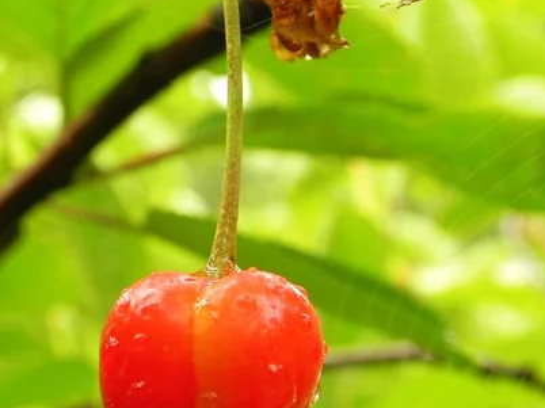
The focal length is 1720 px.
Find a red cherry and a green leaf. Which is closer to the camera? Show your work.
Red cherry: at (209, 368), depth ~ 11.2 cm
Green leaf: at (319, 282), depth ~ 18.8 cm
Compare the depths: 11.2 < 18.8
Answer: red cherry
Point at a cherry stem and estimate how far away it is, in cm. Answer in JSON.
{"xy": [233, 98], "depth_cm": 11.8}
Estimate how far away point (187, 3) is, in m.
0.180
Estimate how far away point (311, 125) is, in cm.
19.9
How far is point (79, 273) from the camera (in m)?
0.251
